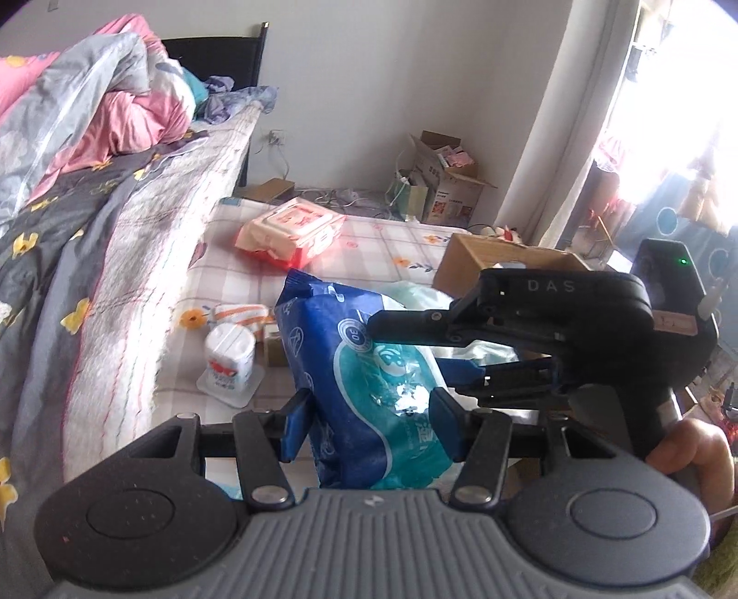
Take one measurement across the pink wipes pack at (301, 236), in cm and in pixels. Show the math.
True span ≈ 13.1 cm
Endpoints: (256, 218), (328, 247)
Apparent span = √((328 - 256)² + (247 - 218)²) = 78 px
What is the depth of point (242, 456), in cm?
7.3
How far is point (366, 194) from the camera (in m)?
2.028
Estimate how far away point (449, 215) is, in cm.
193.7
